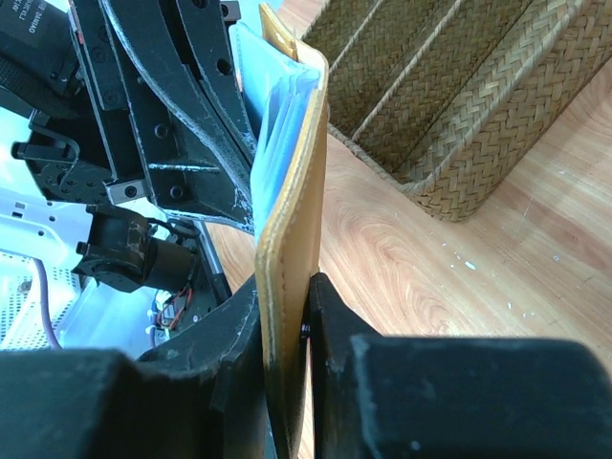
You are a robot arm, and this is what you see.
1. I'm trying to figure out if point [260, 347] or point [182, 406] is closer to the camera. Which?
point [182, 406]
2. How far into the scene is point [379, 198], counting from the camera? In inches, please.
roughly 14.4 inches
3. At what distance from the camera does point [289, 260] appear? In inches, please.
roughly 3.5 inches
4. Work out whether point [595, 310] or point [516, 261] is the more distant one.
point [516, 261]
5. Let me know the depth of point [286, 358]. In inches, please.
roughly 3.6 inches
